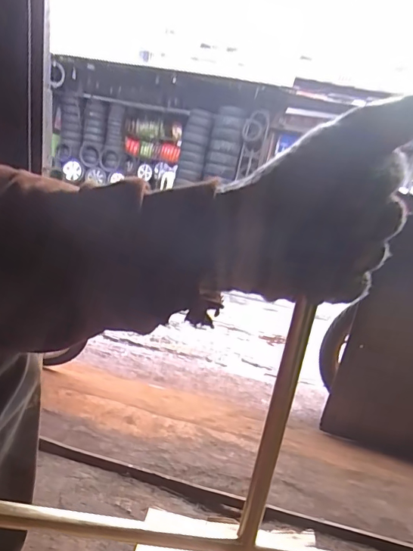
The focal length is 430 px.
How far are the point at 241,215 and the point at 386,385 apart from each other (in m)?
1.370

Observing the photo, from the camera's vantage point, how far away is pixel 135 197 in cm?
30.9

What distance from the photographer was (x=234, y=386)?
1825mm

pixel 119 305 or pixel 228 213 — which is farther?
pixel 119 305

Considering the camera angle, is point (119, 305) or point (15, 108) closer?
point (119, 305)

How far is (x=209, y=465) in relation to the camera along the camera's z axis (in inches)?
38.19

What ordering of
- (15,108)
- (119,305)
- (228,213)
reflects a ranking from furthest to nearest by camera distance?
1. (15,108)
2. (119,305)
3. (228,213)

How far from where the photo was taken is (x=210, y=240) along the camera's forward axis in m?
0.306

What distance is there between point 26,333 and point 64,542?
0.546m

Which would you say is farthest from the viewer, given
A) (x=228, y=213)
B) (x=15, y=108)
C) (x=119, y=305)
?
(x=15, y=108)

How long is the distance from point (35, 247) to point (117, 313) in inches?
2.95

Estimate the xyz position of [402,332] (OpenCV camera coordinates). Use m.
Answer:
(0.602, 0.207, 1.434)

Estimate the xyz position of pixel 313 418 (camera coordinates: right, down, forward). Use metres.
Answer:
(0.415, 0.577, 1.660)

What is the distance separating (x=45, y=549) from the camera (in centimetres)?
63.0

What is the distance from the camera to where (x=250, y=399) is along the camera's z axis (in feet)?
5.593

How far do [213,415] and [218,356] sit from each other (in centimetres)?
76.9

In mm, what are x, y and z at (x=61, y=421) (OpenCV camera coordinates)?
(-374, 376, 1020)

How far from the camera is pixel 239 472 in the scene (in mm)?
985

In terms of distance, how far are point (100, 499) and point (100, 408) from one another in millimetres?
374

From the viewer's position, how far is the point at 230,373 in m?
1.956

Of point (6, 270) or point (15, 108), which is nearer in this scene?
point (6, 270)

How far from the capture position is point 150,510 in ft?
2.472

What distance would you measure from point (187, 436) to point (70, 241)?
35.38 inches
